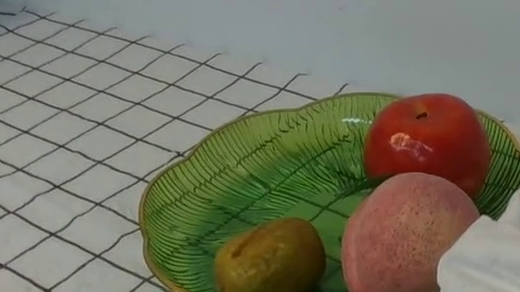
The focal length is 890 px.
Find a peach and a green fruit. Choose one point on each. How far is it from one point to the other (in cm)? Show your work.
Peach: at (409, 221), depth ≈ 46.2 cm
Green fruit: at (269, 261), depth ≈ 49.7 cm
Difference across the image ≈ 7.8 cm
Depth difference = 49.7 - 46.2 = 3.5 cm
Straight-line distance = √(difference across the image² + depth difference²) = √(7.8² + 3.5²) = 8.5 cm
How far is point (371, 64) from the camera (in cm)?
72.8
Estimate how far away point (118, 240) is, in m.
0.61
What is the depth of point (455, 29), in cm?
65.9
